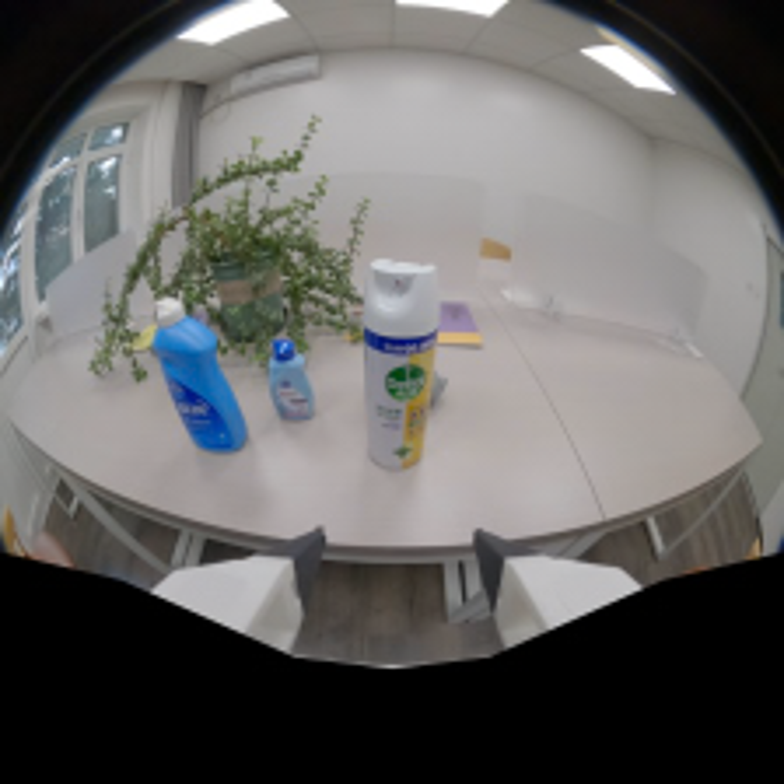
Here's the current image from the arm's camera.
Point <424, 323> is 6.8 in above the work surface.
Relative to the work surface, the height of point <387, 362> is 5.5 in.
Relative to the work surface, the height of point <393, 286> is 7.9 in.
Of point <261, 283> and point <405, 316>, point <261, 283> is lower.
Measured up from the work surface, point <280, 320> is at 1.8 in.
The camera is 10.9 in above the work surface.
